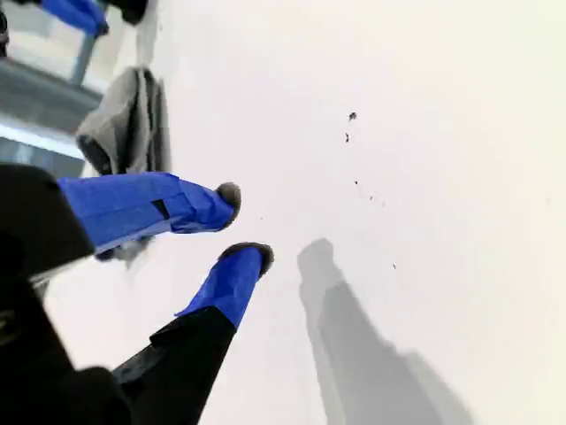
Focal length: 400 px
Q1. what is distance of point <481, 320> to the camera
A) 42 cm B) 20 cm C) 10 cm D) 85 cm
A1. C) 10 cm

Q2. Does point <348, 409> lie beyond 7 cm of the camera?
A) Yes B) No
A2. A) Yes

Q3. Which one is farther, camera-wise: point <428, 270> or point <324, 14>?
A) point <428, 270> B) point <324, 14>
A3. B) point <324, 14>

